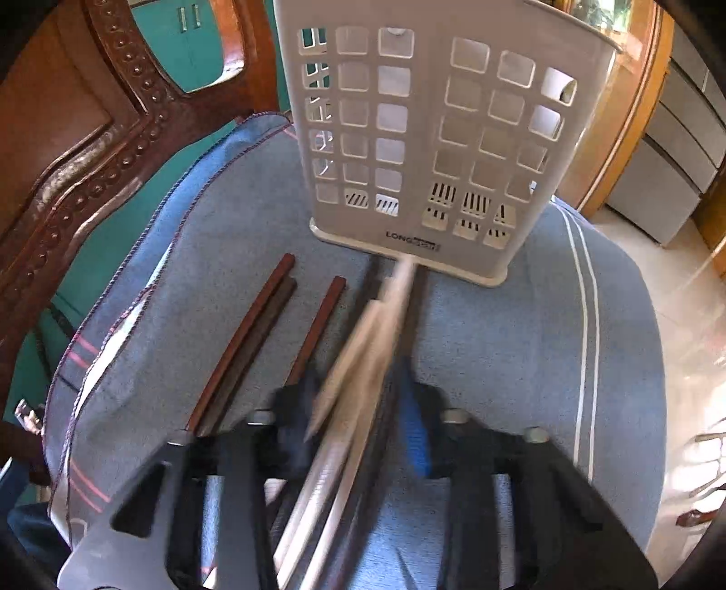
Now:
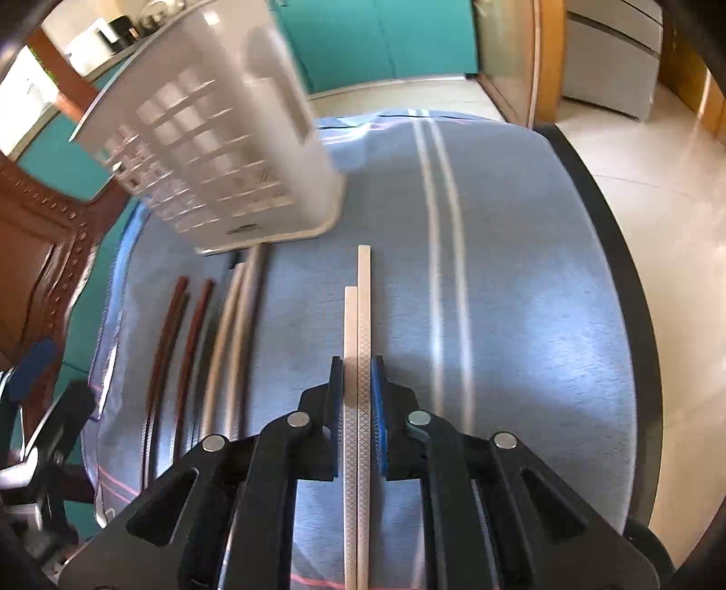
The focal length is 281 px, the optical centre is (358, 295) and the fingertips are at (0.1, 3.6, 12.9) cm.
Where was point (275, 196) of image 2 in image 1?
[492, 234]
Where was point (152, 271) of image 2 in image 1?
[230, 225]
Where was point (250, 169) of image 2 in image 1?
[507, 199]
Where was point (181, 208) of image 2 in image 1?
[359, 177]
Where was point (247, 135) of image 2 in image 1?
[539, 171]
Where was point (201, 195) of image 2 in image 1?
[407, 180]
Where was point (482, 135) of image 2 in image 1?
[606, 248]
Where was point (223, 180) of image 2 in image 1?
[465, 185]
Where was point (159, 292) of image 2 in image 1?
[237, 256]
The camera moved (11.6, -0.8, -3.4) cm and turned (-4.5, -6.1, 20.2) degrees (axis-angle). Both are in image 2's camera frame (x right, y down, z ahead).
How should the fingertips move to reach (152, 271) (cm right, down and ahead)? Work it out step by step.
In image 1: (230, 225)
Lens distortion: too large to triangulate
Depth ≈ 22.2 cm
Right of the camera ≈ -20.5 cm
Down from the camera ≈ -2.4 cm
From the fingertips = (right, down, depth) − fingertips = (-20.5, -2.4, 22.2) − (0.1, 3.6, 12.9) = (-20.6, -6.0, 9.3) cm
Between the fingers? no
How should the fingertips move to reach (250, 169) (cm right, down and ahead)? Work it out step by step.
In image 1: (507, 199)
Lens distortion: too large to triangulate
Depth ≈ 13.4 cm
Right of the camera ≈ -5.9 cm
Down from the camera ≈ -6.9 cm
From the fingertips = (right, down, depth) − fingertips = (-5.9, -6.9, 13.4) − (0.1, 3.6, 12.9) = (-6.0, -10.5, 0.5) cm
Between the fingers? no
